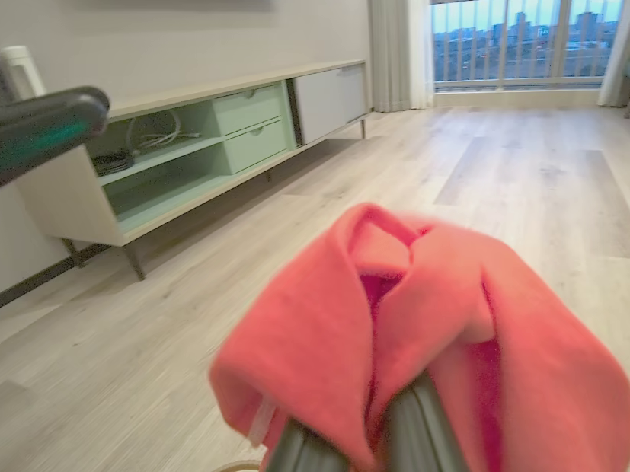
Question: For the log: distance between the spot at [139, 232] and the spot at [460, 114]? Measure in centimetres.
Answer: 287.4 centimetres

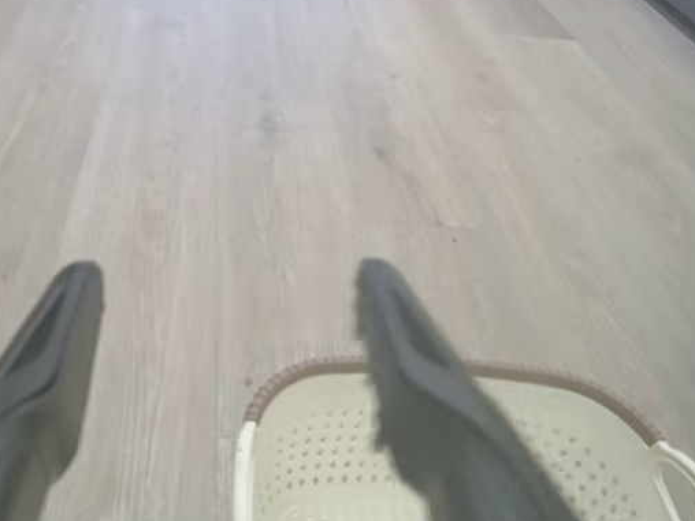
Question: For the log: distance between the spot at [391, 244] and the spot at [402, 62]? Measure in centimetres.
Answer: 53.3 centimetres

